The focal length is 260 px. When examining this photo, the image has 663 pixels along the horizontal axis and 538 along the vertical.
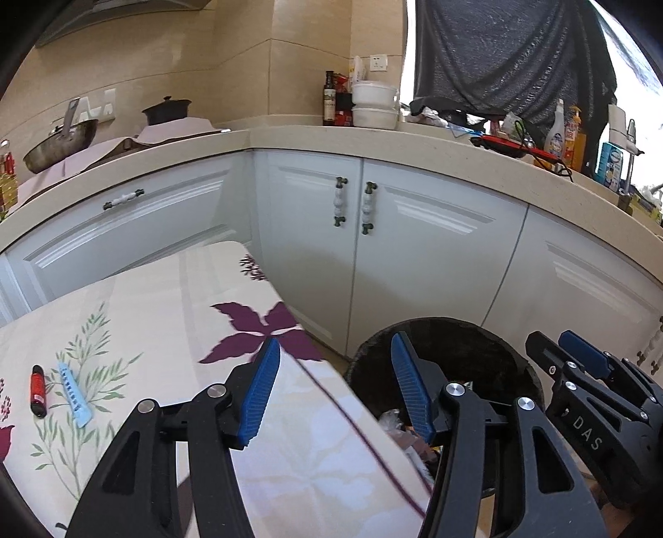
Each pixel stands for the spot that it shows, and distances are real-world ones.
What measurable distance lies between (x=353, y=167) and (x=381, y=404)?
0.46 metres

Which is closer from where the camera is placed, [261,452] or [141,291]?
[261,452]

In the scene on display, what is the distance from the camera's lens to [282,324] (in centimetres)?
24.8

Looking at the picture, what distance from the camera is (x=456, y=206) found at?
410mm

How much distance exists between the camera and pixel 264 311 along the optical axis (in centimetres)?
26.2

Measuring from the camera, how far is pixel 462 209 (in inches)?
15.91

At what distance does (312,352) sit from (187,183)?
610 millimetres

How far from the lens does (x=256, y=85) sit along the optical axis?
0.69m

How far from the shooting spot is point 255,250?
2.867 ft

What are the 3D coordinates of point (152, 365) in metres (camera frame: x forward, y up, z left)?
(0.186, -0.084, 0.174)

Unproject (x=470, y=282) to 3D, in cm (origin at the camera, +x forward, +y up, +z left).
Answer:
(45.1, -0.9, -26.7)

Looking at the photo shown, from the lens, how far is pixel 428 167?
389 mm

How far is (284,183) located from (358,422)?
0.64 meters

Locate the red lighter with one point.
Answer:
(38,391)

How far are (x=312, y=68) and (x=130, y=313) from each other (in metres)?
1.01

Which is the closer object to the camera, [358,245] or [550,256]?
[550,256]

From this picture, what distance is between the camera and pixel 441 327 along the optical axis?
1.181 feet

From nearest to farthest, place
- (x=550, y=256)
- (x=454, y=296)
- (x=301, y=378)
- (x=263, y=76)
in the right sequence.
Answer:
(x=301, y=378) < (x=550, y=256) < (x=454, y=296) < (x=263, y=76)
